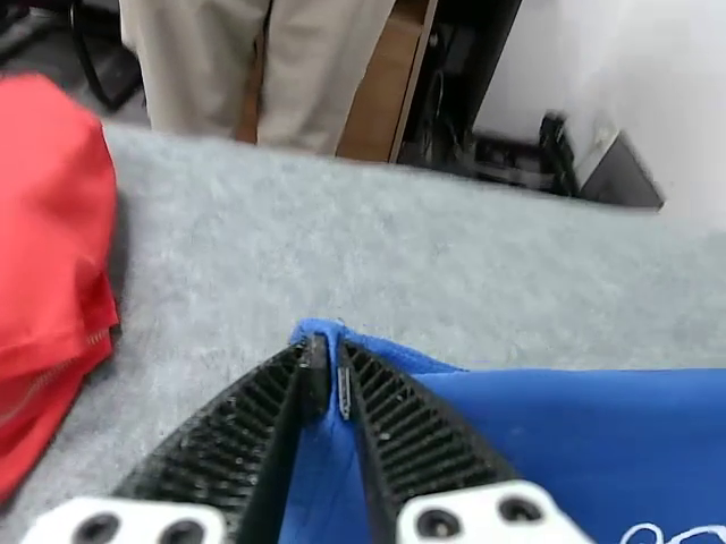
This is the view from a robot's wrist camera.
how much further back is the surface at (622,88) compared to the surface at (161,483)
Measure in millimeters. Digits only. Answer: 911
farther from camera: the surface at (489,526) or the surface at (205,257)? Answer: surface at (205,257)
Quick one: depth of the surface at (132,303)? Measure in millimeters. Digits only. Answer: 352
How far is the surface at (62,483) from me, looking through this camera? Measure in millimeters. Digits only. Answer: 274
Find the real distance, not the image one, between the surface at (489,526) and the surface at (622,88). Measure in millimeters. Digits only. Answer: 1118
So how far is the surface at (205,257) from the surface at (161,483)? Measure in millimeters. Digits only. Answer: 314
